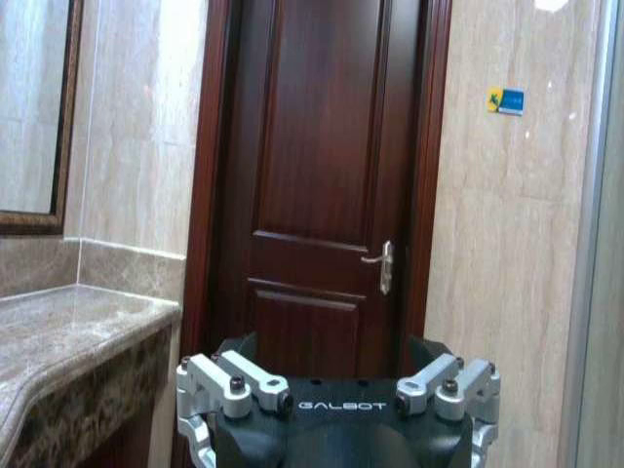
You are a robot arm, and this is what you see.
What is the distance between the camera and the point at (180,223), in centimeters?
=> I'd say 109.3 centimeters.
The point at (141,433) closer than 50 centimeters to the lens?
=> no
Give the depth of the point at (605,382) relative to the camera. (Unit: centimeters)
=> Close to 108.7 centimeters.
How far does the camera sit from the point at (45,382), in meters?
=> Around 0.537 meters.
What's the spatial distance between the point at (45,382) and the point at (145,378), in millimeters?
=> About 420 millimeters.
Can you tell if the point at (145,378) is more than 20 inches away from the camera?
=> yes
